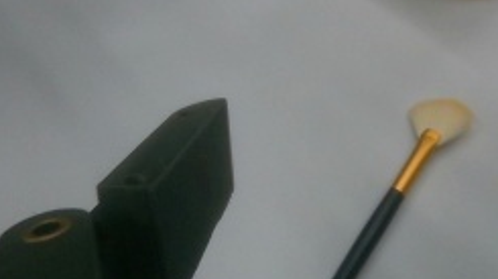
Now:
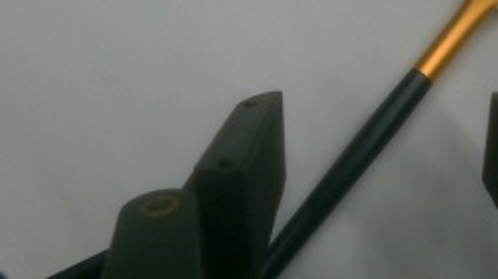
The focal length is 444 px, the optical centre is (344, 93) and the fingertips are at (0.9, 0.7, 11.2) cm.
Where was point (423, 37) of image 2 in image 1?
[392, 170]
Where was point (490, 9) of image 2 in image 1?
[433, 147]
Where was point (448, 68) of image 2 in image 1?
[413, 185]
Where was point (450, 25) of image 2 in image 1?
[410, 159]
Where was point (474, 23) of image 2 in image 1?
[425, 156]
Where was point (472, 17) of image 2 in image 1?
[423, 153]
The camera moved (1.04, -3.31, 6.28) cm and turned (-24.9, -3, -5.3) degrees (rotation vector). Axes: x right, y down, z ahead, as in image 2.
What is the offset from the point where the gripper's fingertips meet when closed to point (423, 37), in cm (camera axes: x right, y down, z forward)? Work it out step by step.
Match in image 1: (392, 170)
Lens distortion: small
Without the rotation = (392, 170) rotated by (24.9, 3, 5.3) degrees = (419, -21)
Disparity in y = -21 - 37 = -58 px
Pixels from centre = -21 - 93 = -114 px
Depth = (focal length * move down - pixels from centre * move ahead) / disparity = (444 * (-3.31) - (-114) * 6.28) / (-58) = (-1469.64 - (-715.92)) / (-58) = -753.72 / (-58) = 13.0 cm
Right of the camera = (x - centre x) * depth / focal length = (423 - 344) * 13.0 / 444 = 2.3 cm
Down from the camera = (y - centre y) * depth / focal length = (37 - 93) * 13.0 / 444 = -1.6 cm
Offset = (right, down, depth) - fingertips = (2.3, -1.6, 13.0) - (0.9, 0.7, 11.2) = (1.4, -2.3, 1.8) cm
Between the fingers? no
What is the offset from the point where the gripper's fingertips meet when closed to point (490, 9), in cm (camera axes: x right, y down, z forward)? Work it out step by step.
Match in image 1: (433, 147)
Lens distortion: small
Without the rotation = (433, 147) rotated by (24.9, 3, 5.3) degrees = (465, -41)
Disparity in y = -41 - 9 = -50 px
Pixels from centre = -41 - 93 = -134 px
Depth = (focal length * move down - pixels from centre * move ahead) / disparity = (444 * (-3.31) - (-134) * 6.28) / (-50) = (-1469.64 - (-841.52)) / (-50) = -628.12 / (-50) = 12.6 cm
Right of the camera = (x - centre x) * depth / focal length = (490 - 344) * 12.6 / 444 = 4.1 cm
Down from the camera = (y - centre y) * depth / focal length = (9 - 93) * 12.6 / 444 = -2.4 cm
Offset = (right, down, depth) - fingertips = (4.1, -2.4, 12.6) - (0.9, 0.7, 11.2) = (3.2, -3.1, 1.4) cm
Between the fingers? no
